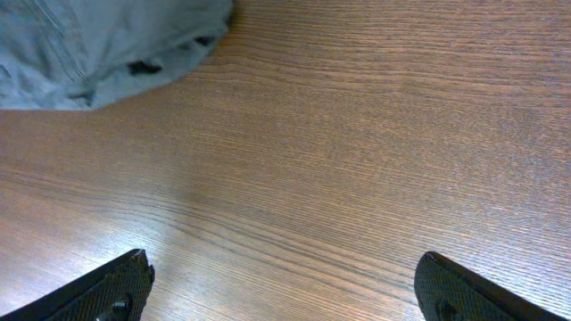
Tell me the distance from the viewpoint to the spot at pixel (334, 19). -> About 24.3cm.
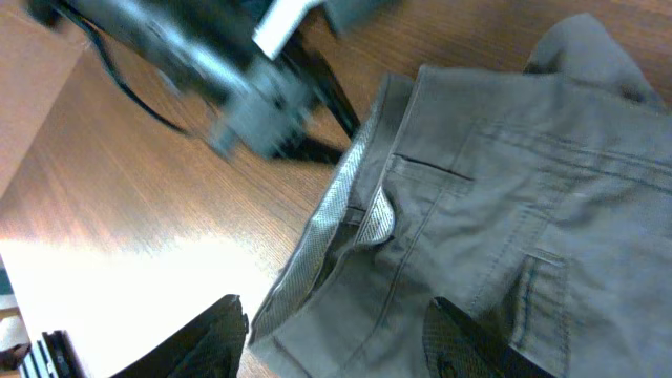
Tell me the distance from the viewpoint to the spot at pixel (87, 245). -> About 46.0cm.
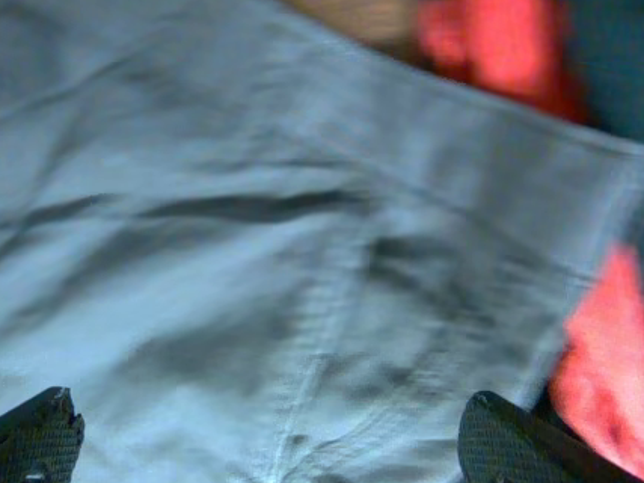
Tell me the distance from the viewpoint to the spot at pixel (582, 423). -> About 18.5cm.
